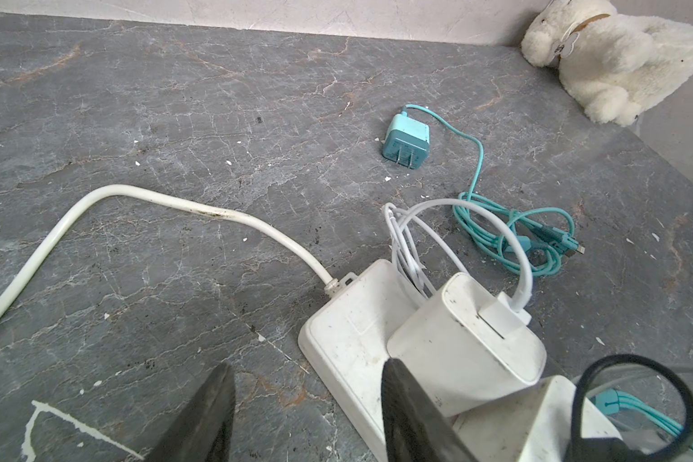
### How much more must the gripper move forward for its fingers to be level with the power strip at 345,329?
The power strip at 345,329 is 7 centimetres ahead.

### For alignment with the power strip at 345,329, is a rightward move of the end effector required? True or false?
true

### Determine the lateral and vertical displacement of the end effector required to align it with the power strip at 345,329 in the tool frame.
Shift 2 centimetres right and 5 centimetres down.

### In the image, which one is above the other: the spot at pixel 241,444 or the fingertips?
In the image, the fingertips are above the spot at pixel 241,444.

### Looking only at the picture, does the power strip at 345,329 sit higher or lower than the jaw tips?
The power strip at 345,329 is higher in the picture.

